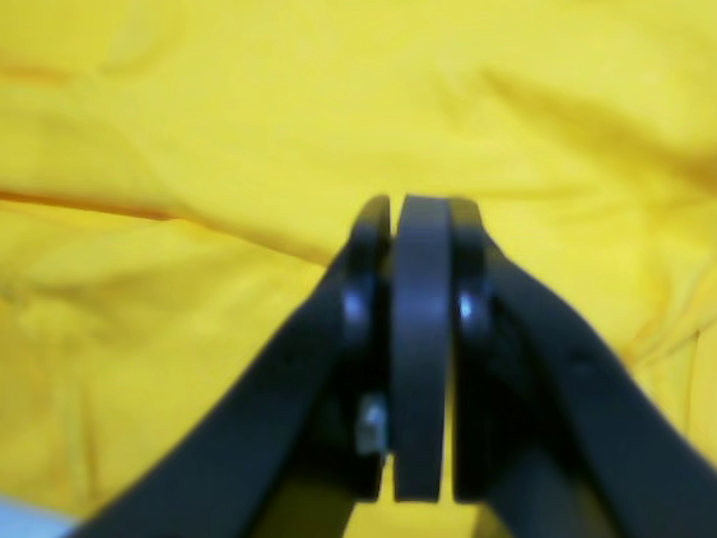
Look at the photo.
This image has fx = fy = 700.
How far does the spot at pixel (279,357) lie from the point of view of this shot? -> 3.3 in
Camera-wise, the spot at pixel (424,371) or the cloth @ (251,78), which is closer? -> The spot at pixel (424,371)
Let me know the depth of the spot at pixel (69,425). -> 10.6 in
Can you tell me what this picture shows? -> A dark robot gripper reaches over a wrinkled yellow cloth that fills most of the view, with a small patch of pale blue at the lower left.
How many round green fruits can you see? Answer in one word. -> Zero
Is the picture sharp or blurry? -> It is blurry, with the dark gripper especially out of focus.
